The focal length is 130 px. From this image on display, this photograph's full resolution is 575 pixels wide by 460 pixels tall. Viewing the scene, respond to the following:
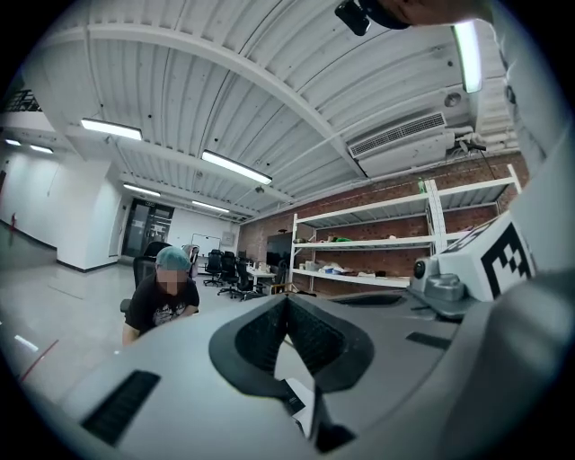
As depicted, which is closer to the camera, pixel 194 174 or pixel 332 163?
pixel 332 163

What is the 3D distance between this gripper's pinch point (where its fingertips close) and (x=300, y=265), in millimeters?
2148

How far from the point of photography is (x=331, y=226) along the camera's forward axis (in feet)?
8.016

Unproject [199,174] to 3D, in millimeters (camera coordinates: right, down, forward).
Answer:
(-2095, -1296, 2816)

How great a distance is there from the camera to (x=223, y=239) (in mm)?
5049

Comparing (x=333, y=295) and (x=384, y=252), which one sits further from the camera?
(x=333, y=295)

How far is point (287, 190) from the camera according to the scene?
3.369m

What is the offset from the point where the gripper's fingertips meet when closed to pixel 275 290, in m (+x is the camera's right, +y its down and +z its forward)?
(-0.173, 0.870, 1.771)

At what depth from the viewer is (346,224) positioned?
2.203 metres

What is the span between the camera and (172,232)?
393.6 centimetres

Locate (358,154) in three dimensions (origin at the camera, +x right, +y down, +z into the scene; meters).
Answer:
(0.957, -0.983, 1.532)

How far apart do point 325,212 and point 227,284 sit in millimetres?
3873

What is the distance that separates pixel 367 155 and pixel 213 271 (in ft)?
15.789

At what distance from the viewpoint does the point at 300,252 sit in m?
2.916

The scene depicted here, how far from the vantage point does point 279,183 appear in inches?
122.95

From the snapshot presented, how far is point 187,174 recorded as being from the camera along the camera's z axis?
2.798 metres

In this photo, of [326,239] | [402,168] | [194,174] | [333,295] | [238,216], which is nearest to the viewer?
[402,168]

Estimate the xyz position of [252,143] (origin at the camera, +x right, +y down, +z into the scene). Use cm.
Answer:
(-54.0, -136.6, 192.7)

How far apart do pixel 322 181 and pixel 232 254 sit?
315.0 centimetres

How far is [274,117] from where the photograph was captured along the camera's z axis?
146.1 centimetres

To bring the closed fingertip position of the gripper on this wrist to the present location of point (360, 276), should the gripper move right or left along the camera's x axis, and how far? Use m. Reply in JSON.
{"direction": "right", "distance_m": 0.904}

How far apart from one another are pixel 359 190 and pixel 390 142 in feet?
3.412

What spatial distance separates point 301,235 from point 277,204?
1784 mm

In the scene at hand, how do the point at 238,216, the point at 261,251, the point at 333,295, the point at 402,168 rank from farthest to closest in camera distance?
the point at 238,216
the point at 261,251
the point at 333,295
the point at 402,168

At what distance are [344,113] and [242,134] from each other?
1.457 m

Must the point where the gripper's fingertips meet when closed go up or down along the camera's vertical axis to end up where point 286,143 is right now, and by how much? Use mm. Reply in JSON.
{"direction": "up", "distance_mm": 1382}

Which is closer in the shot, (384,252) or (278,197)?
(384,252)
